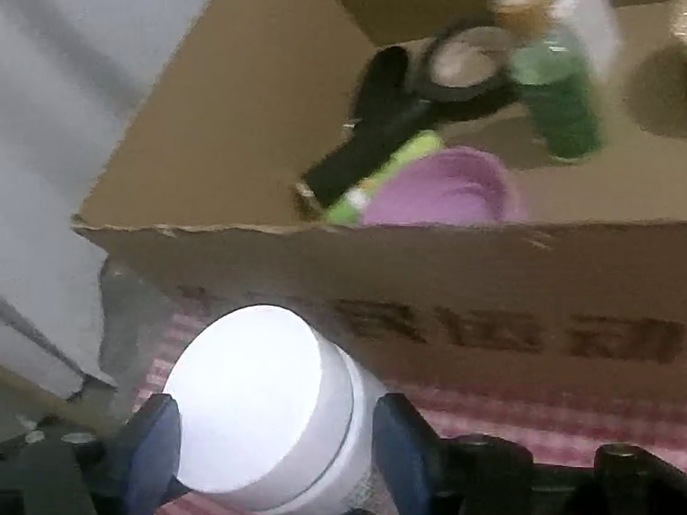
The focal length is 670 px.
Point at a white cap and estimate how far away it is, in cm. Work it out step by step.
Pixel: (260, 392)
Edges: (201, 492), (311, 327)
Size in the image = sqrt((311 - 201)^2 + (492 - 327)^2) = 198 px
True size ≈ 4.1 cm
Distance from the camera = focal length * true size / size in the image = 670 * 4.1 / 198 = 13.9 cm
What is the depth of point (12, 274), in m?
1.088
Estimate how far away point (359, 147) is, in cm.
33.3
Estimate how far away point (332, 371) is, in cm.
13.3
